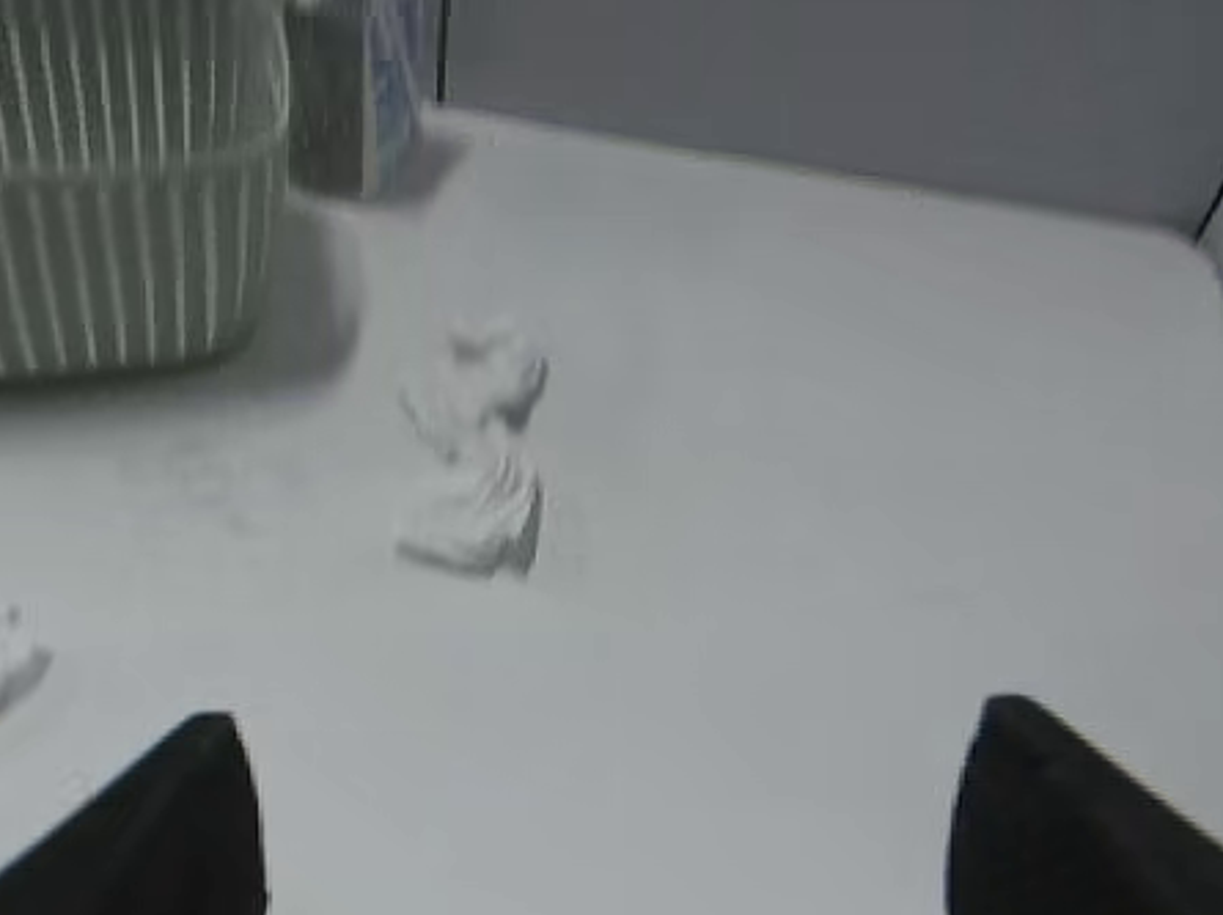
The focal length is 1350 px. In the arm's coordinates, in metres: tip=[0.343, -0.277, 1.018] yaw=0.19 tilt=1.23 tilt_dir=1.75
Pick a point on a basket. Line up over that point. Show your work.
Basket: at (23, 204)
Going straight down, the gripper lands: below the picture
Error right in the picture ≈ -0.180 m
Error up in the picture ≈ 0.320 m
Picture right, in the arm's axes = (cos(yaw), sin(yaw)) = (cos(0.19), sin(0.19)) = (0.982, 0.189)
Picture up, in the arm's axes = (-sin(yaw), cos(yaw)) = (-0.189, 0.982)
Move = error right * picture right + error up * picture up = -0.180 * (0.982, 0.189) + 0.320 * (-0.189, 0.982) = (-0.237, 0.280) m
New position = tip + move = (0.343, -0.277) + (-0.237, 0.280) = (0.106, 0.003) m
Distance to move = sqrt((-0.237)^2 + 0.280^2) = 0.367 m
Lined up to begin with (within 0.02 m)? 0.367 >= 0.02, so no
